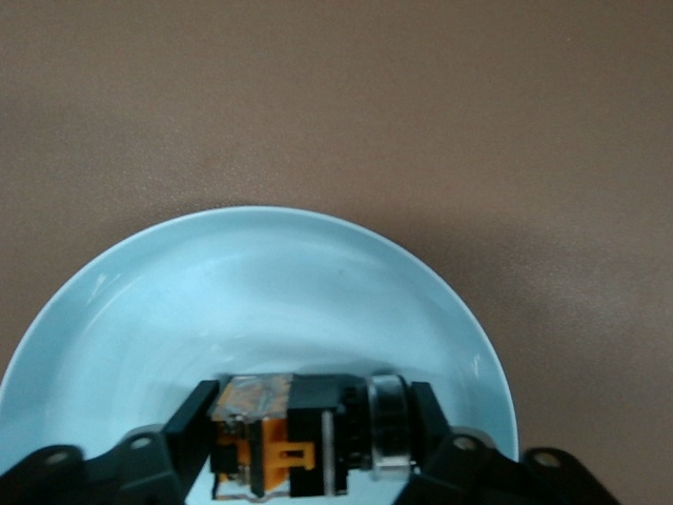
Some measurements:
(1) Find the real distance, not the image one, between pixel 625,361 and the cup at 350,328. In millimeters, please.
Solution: cup not found
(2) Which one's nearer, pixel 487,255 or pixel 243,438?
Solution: pixel 243,438
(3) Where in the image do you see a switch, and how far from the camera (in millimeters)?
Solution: 300,443, 126 millimetres
